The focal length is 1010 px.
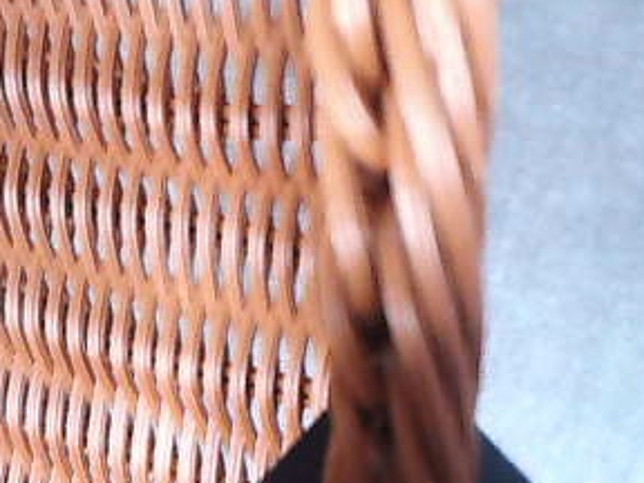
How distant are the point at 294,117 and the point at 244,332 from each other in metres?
0.04

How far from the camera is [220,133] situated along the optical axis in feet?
0.61

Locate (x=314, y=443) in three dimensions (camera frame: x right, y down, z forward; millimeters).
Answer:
(-1, 22, 111)

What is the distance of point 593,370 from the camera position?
1.123 feet

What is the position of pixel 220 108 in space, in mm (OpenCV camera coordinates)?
(-18, -24, 184)

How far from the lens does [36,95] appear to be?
0.21 meters

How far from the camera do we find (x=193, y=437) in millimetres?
195

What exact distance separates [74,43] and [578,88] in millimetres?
197

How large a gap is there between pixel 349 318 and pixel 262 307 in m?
0.10

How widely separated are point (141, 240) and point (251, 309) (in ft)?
0.10

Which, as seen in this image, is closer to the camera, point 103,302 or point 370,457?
point 370,457

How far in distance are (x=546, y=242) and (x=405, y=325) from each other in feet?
0.89

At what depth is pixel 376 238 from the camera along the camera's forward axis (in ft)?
0.28

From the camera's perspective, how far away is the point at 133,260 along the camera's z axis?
0.20 metres

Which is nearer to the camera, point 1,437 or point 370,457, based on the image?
point 370,457

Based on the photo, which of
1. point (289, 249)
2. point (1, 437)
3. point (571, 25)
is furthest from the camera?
point (571, 25)

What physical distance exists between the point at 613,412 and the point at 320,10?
0.937 feet

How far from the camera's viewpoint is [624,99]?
33.8 centimetres

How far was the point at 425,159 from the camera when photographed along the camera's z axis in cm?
8.1

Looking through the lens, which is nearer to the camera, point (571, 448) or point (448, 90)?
point (448, 90)

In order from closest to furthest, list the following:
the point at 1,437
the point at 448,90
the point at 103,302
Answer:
the point at 448,90, the point at 103,302, the point at 1,437

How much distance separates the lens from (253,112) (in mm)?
180

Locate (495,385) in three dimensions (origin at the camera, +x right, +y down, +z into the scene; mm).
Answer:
(61, 51, 352)
